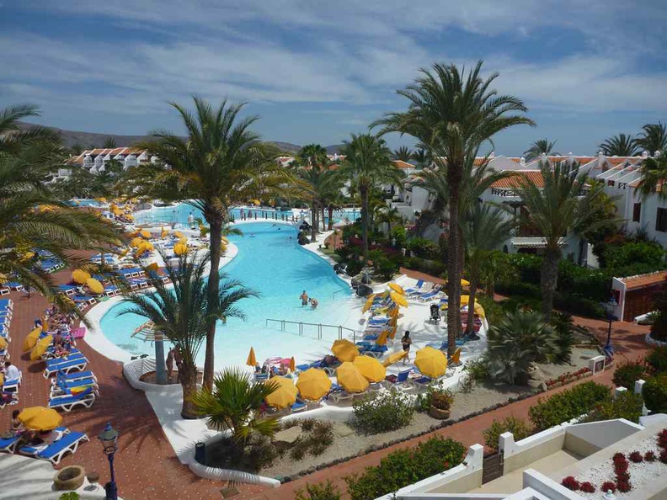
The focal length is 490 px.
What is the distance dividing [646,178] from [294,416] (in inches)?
784

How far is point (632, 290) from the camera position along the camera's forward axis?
22.0 meters

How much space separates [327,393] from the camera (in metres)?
14.0

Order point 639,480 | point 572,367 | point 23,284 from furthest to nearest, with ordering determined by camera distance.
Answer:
point 572,367 → point 23,284 → point 639,480

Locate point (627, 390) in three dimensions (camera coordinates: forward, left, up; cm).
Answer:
(1262, -758, -363)

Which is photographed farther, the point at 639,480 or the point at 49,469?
the point at 49,469

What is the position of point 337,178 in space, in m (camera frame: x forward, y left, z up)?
(42.47, -0.33, 6.17)

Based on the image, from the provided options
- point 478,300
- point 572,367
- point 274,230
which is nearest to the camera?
point 572,367

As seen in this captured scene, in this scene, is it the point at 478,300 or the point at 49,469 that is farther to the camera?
the point at 478,300

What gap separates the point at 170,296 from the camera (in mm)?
13516

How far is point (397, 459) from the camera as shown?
9.62 metres

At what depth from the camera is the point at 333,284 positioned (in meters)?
30.8

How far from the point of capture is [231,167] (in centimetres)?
1398

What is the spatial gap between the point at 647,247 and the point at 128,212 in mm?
52106

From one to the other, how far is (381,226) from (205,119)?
3012cm

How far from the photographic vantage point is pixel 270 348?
20.4 metres

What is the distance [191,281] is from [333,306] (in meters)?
12.9

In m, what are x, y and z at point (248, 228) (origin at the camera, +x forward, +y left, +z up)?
(53.50, 9.25, 2.35)

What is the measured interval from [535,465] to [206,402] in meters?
7.38

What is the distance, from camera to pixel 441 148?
53.3 ft

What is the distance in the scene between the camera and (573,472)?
28.6 ft

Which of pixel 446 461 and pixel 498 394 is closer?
pixel 446 461

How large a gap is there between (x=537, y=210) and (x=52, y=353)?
18.9 metres
